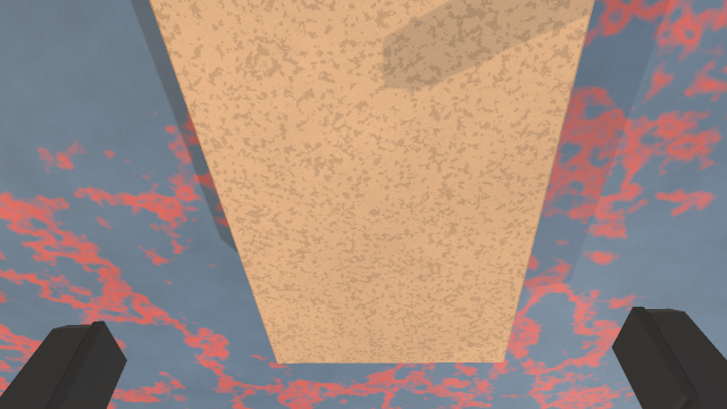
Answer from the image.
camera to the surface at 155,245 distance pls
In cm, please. 23.3
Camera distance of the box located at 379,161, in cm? 14.4
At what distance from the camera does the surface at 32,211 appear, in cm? 22.0
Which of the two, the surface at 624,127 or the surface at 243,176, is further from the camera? surface at 624,127
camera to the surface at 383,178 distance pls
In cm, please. 14.9
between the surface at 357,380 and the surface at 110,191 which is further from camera surface at 357,380
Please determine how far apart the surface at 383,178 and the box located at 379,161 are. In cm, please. 0.7
